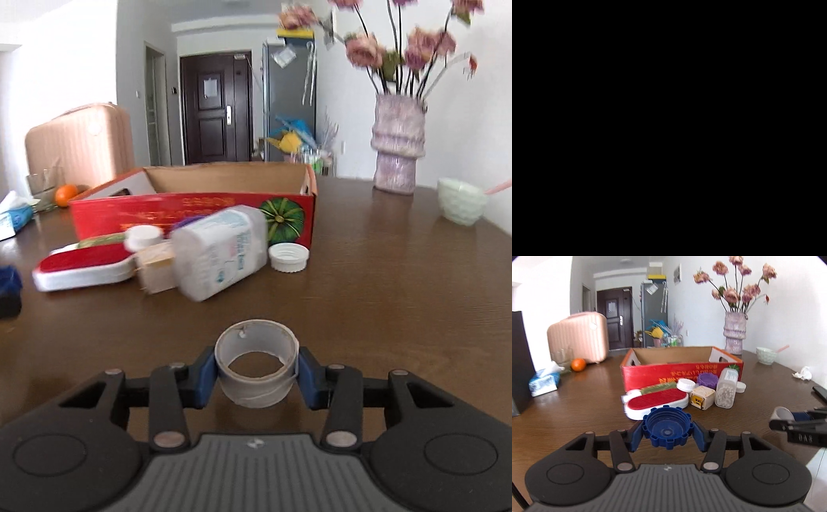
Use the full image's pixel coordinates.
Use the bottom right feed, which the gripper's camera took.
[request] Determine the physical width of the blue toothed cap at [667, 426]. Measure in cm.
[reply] Roughly 4.5 centimetres.
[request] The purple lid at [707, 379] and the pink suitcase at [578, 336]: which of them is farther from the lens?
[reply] Probably the pink suitcase.
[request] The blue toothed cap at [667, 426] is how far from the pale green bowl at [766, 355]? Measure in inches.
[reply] Looks like 26.1 inches.
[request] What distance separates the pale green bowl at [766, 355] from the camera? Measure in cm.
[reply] Roughly 57.8 centimetres from the viewpoint.
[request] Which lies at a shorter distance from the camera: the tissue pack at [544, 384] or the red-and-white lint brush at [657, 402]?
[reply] Should be the red-and-white lint brush.
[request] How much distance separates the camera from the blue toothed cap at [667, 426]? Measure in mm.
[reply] It's about 142 millimetres away.
